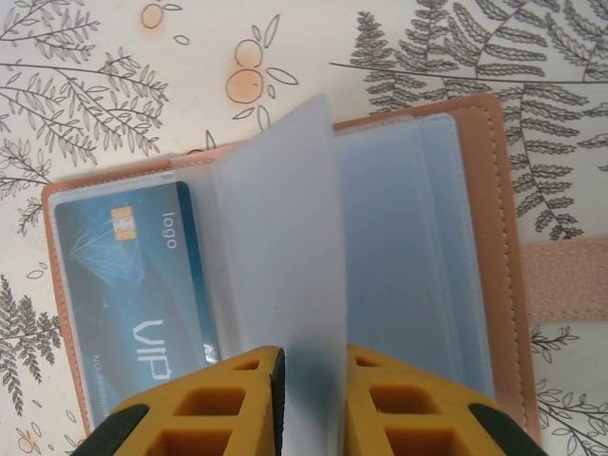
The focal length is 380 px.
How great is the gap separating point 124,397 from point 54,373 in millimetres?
49

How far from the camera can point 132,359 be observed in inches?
5.05

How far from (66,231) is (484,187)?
0.136 meters

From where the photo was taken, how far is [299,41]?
113mm

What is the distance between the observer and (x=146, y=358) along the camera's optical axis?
0.415 feet

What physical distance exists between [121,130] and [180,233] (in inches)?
1.90

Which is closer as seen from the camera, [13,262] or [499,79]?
[499,79]

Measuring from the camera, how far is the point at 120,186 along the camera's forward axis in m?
0.125

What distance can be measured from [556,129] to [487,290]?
4.6 cm

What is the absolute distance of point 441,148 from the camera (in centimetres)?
10.2

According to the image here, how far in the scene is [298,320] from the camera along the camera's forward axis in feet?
0.325

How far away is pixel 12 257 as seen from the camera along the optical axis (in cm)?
15.6

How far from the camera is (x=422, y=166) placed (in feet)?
0.339

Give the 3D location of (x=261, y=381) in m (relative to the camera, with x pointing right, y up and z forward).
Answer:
(-0.008, -0.030, 0.072)

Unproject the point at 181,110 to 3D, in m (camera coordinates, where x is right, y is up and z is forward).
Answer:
(-0.042, 0.040, 0.127)

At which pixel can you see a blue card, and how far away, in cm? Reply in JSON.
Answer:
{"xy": [133, 275], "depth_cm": 12.5}

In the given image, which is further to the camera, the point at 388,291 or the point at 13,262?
the point at 13,262

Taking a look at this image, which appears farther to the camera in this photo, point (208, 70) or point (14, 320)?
point (14, 320)

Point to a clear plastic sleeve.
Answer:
(285, 237)
